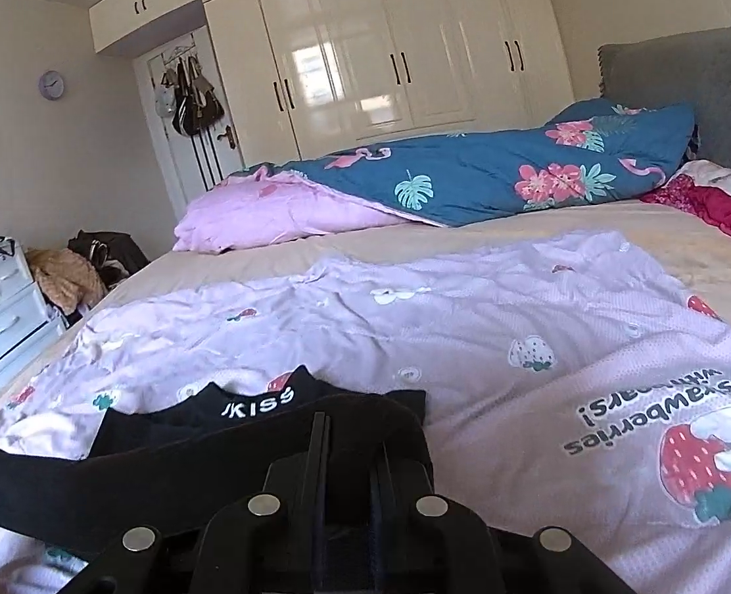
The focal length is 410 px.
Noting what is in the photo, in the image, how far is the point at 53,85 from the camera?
1.85 meters

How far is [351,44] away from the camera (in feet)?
7.62

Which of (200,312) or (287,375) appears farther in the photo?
(200,312)

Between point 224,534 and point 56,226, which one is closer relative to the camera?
point 224,534

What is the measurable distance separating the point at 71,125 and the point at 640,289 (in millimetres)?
3149

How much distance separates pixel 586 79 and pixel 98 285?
10.589 ft

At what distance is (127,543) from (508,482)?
0.30m

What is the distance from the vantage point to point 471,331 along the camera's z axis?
51.2cm

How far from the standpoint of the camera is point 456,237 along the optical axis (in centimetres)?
94.4

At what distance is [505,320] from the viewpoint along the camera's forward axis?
51.3 centimetres

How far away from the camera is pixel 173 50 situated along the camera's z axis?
2.71 metres

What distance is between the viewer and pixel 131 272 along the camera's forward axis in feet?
7.13

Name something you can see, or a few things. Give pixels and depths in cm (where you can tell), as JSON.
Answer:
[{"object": "beige sheet", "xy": [724, 265]}, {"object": "blue floral duvet", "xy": [495, 170], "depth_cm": 99.4}]

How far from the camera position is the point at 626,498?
23.2 cm

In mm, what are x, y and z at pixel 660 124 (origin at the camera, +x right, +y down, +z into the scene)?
(967, -583, 970)

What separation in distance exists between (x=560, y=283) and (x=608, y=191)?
2.016ft

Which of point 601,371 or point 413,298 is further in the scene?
point 413,298

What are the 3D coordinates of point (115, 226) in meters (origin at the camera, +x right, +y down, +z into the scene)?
(-1.836, -0.555, 2.543)
